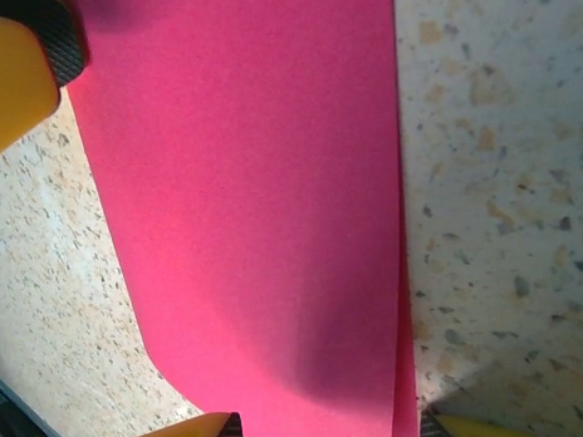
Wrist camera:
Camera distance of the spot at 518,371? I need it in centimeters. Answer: ~7.0 cm.
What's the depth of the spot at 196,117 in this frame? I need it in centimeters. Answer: ~9.8 cm.
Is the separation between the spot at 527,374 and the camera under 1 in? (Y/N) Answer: N.
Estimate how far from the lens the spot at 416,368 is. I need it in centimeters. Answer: ~8.4 cm.
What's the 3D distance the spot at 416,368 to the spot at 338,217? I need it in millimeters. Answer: ~30 mm.
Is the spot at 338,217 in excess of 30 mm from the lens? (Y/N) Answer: Y.
